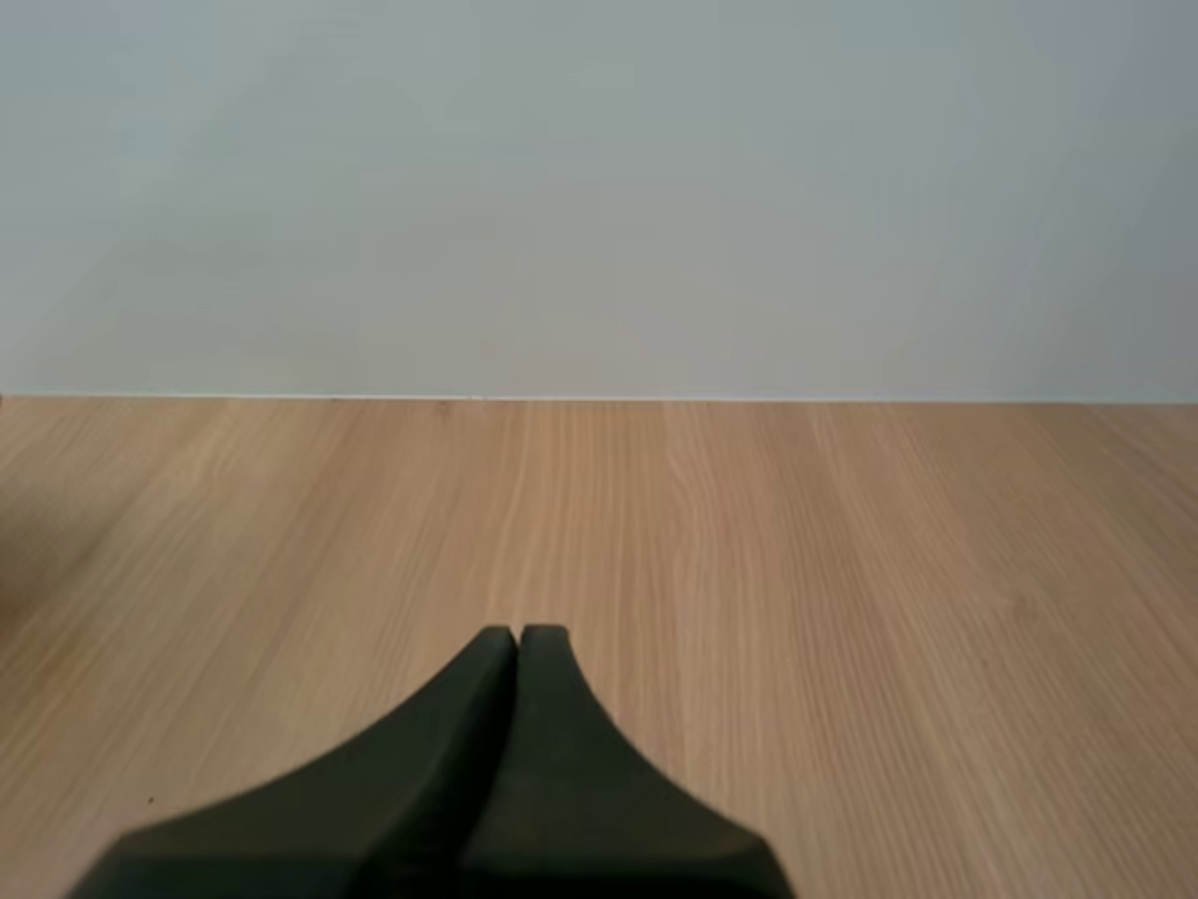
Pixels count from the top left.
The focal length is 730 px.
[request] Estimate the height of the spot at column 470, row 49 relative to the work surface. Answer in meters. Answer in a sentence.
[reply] Relative to the work surface, the height of the spot at column 470, row 49 is 0.187 metres.
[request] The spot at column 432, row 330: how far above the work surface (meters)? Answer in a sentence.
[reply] Relative to the work surface, the height of the spot at column 432, row 330 is 0.045 metres.
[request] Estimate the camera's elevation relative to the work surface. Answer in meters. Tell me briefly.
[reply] The camera is 0.223 metres above the work surface.
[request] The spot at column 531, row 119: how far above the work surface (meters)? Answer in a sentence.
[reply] The spot at column 531, row 119 is 0.157 metres above the work surface.
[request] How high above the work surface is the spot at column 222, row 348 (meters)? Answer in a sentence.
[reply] Measured up from the work surface, the spot at column 222, row 348 is at 0.033 metres.
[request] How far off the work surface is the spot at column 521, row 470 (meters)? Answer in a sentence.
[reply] The spot at column 521, row 470 is 0.000 metres above the work surface.
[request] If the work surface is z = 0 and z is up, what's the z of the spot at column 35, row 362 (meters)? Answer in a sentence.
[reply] The spot at column 35, row 362 is 0.023 metres above the work surface.
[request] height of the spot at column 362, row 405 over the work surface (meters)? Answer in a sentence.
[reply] The spot at column 362, row 405 is 0.000 metres above the work surface.
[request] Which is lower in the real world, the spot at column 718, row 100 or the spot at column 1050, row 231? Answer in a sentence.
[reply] The one that's lower is the spot at column 1050, row 231.
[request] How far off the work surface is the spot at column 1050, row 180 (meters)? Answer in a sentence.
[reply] Measured up from the work surface, the spot at column 1050, row 180 is at 0.128 metres.
